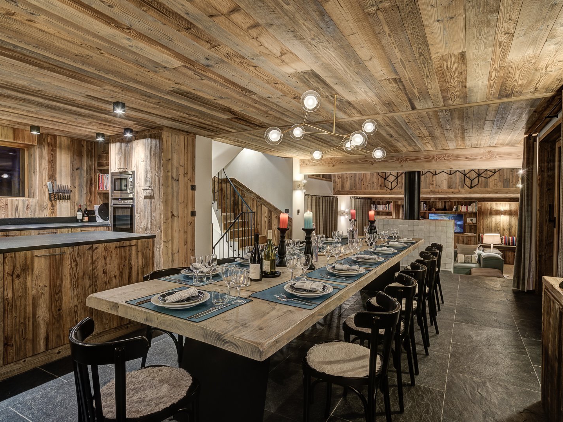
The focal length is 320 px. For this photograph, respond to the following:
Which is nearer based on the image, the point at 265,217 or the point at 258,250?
the point at 258,250

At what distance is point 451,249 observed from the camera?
6392 mm

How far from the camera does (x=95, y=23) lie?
208 cm

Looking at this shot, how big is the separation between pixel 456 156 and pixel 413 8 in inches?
198

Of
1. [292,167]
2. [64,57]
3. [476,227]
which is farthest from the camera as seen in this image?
[476,227]

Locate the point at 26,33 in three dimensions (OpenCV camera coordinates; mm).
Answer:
(-1691, -1187, 2239)

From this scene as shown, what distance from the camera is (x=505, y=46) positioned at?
2.20 m

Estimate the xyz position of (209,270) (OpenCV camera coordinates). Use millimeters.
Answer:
(-416, 350, 1914)

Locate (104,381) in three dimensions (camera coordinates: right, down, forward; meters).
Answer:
(-1.23, 1.20, 2.33)

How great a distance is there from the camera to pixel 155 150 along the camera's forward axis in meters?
4.88

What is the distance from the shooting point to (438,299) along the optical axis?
371 cm

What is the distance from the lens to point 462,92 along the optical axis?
313cm

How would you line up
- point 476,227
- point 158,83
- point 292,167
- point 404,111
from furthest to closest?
point 476,227
point 292,167
point 404,111
point 158,83

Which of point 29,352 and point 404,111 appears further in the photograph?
point 404,111

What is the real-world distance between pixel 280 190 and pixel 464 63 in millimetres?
5852

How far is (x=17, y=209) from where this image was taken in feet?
17.1

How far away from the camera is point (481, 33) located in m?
2.02

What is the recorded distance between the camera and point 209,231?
5.54 meters

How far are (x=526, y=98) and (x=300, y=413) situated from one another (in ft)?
12.0

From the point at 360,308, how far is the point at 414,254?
11.8ft

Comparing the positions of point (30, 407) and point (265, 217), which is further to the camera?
point (265, 217)

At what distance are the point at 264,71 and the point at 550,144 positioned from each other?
13.4 feet

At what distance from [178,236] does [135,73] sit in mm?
2682
